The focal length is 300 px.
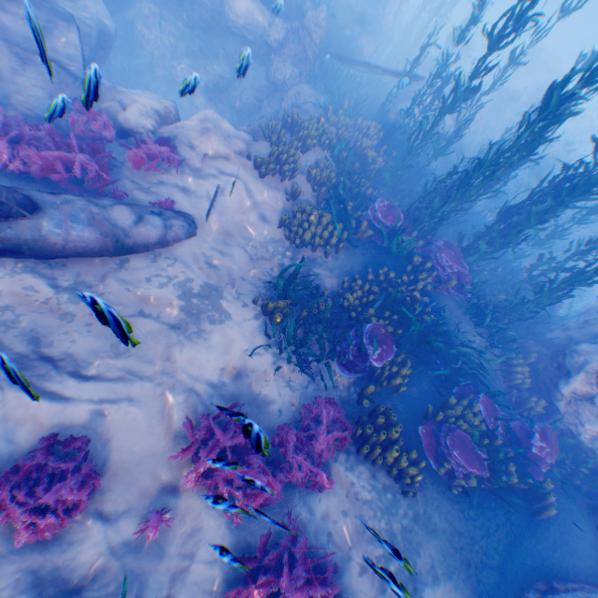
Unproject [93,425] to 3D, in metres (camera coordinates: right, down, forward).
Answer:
(-3.30, 2.04, 4.82)

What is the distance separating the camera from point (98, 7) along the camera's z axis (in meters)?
11.8

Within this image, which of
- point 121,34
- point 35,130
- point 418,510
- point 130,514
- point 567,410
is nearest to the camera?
point 130,514

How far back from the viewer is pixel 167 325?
604cm

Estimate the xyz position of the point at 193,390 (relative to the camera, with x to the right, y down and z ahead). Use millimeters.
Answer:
(-1991, 1726, 5664)

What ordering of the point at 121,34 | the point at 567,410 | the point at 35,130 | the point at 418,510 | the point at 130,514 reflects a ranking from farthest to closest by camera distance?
the point at 121,34 → the point at 567,410 → the point at 35,130 → the point at 418,510 → the point at 130,514

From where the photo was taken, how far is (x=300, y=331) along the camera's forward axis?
7.54 metres

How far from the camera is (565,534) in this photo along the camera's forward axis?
6.37 m

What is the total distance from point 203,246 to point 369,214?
4869 millimetres

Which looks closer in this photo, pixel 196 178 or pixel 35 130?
pixel 35 130

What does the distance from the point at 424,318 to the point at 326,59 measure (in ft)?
37.9

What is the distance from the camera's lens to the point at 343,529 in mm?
5242

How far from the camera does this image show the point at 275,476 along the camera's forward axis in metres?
5.30

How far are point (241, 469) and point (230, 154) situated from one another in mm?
8084

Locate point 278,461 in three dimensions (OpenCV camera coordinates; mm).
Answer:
(-378, 3054, 5633)

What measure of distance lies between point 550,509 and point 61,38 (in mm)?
15557

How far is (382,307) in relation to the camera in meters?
8.26

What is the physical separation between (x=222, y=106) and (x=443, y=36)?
41.1 m

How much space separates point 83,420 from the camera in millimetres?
4785

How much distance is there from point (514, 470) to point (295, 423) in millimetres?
5279

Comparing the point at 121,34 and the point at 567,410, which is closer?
the point at 567,410

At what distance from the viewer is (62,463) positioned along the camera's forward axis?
420 cm

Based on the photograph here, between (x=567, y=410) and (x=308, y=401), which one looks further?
(x=567, y=410)
